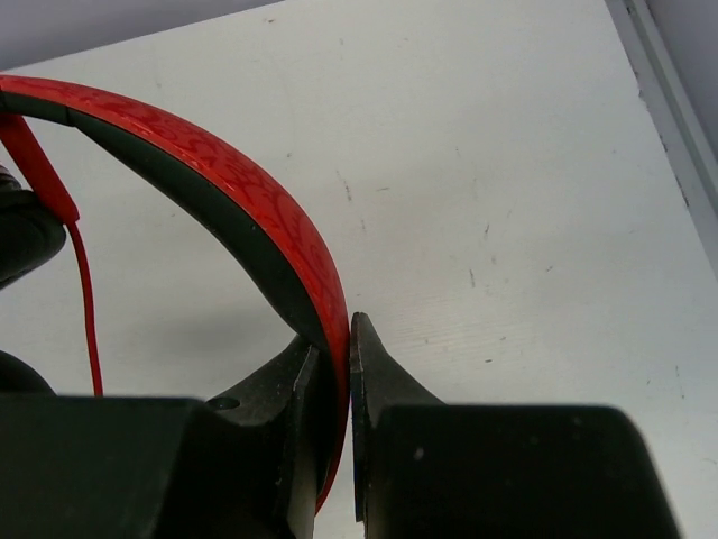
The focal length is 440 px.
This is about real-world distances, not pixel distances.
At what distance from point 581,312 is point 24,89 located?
1.217 ft

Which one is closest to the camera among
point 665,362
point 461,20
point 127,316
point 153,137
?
point 153,137

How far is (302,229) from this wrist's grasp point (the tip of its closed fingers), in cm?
4.7

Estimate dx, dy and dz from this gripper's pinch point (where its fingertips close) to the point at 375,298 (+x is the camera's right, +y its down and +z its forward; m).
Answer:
(0.020, 0.002, 0.228)

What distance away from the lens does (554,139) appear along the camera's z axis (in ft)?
1.286

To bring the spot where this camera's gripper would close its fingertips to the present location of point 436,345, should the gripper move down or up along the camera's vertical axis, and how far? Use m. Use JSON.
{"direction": "down", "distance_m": 0.040}

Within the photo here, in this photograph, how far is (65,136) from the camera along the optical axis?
0.449 meters

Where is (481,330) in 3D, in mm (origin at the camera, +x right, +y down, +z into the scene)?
(101, 45, 362)

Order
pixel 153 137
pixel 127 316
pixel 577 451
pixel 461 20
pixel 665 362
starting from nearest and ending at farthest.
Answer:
pixel 577 451
pixel 153 137
pixel 665 362
pixel 127 316
pixel 461 20

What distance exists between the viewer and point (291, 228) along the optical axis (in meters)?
0.108

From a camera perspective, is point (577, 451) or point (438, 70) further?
point (438, 70)

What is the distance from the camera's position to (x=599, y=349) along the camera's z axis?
0.348 m

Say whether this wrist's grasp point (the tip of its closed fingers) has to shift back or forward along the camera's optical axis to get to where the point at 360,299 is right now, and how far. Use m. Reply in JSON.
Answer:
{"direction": "forward", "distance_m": 0.229}

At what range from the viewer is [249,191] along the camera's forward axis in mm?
104

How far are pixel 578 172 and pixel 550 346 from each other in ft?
0.510

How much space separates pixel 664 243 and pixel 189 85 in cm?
46.8

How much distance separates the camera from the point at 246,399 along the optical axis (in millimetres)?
83

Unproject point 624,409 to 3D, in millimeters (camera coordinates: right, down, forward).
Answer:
(205, 103, 337)

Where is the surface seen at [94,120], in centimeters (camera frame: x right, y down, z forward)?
(-6.1, -3.6, 9.9)

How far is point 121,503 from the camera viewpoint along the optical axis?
0.093 ft

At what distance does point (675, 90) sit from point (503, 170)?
0.187m

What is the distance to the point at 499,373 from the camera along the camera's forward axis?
0.353 m

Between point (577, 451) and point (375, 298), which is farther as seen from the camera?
point (375, 298)

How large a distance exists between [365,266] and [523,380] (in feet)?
0.523

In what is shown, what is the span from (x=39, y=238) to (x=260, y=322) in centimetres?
25.7

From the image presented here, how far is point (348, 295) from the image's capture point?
1.247ft

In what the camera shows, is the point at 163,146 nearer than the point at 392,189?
Yes
